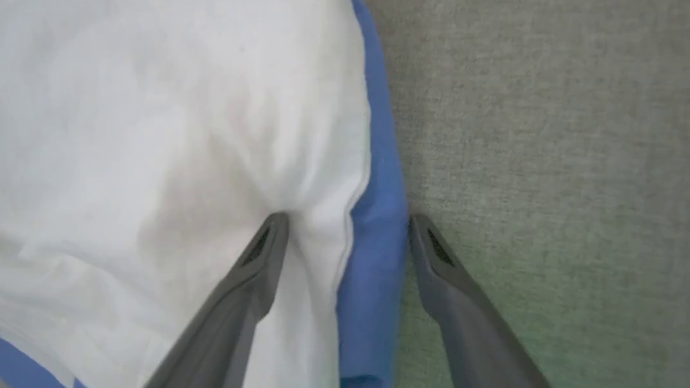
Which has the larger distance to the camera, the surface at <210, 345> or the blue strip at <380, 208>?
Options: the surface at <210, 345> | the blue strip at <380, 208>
the blue strip at <380, 208>
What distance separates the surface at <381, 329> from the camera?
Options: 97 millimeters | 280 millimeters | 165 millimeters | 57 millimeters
97 millimeters
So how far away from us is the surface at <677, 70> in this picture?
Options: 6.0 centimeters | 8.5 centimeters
8.5 centimeters
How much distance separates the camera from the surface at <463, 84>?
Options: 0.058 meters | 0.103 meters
0.103 meters
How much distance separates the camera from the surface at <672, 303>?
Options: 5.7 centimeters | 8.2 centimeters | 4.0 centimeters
8.2 centimeters
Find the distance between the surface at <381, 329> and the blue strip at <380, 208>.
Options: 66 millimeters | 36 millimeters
36 millimeters
